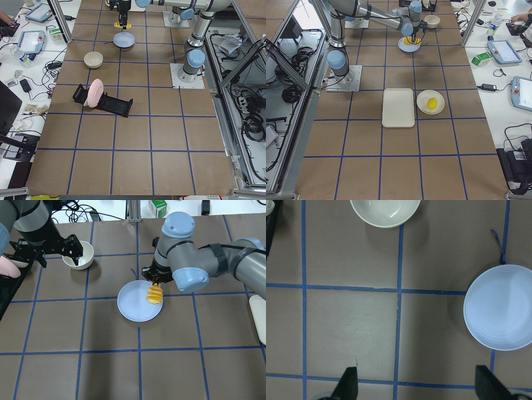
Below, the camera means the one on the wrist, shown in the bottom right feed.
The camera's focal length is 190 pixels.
Is the plate located at (500,308) inside 20 centimeters of the manipulator's finger tips? True or false?
false
